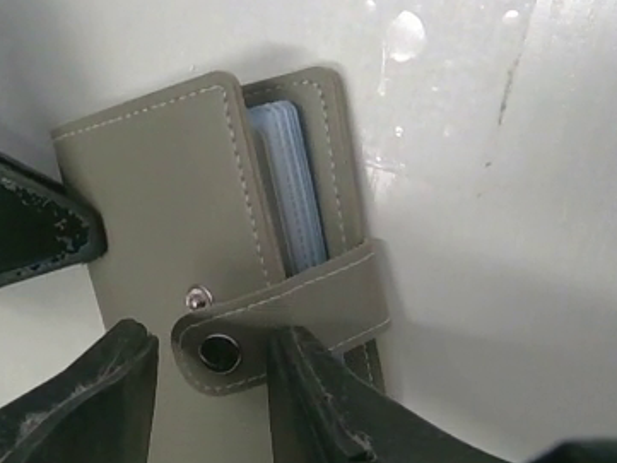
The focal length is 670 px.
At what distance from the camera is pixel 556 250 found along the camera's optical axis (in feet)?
0.491

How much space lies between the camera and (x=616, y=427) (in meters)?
0.153

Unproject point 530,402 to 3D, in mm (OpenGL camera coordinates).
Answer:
(50, -39, -160)

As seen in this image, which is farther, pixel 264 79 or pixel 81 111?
pixel 81 111

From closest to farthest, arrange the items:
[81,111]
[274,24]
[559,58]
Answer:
[559,58]
[274,24]
[81,111]

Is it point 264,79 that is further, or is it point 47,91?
point 47,91

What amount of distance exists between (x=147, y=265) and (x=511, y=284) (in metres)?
0.090

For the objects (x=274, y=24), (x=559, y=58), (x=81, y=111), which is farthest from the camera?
(x=81, y=111)

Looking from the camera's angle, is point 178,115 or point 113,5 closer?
point 178,115

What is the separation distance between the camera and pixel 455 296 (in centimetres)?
16.1

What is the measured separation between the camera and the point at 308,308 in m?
0.151

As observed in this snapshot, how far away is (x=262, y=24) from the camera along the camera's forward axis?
0.165 metres

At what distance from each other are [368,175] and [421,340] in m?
0.042

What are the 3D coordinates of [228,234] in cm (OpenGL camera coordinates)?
(-1.9, -0.1, -15.9)

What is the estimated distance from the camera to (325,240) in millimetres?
162

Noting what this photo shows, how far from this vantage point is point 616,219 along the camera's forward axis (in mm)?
144

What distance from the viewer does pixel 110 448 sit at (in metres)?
0.090

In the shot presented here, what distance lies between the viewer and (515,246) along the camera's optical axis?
153 mm

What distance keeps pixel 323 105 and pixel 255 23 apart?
0.093 feet

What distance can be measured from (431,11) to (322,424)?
3.85 inches

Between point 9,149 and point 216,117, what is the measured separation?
9.7 centimetres

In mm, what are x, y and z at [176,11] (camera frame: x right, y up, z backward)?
(-34, 57, -173)
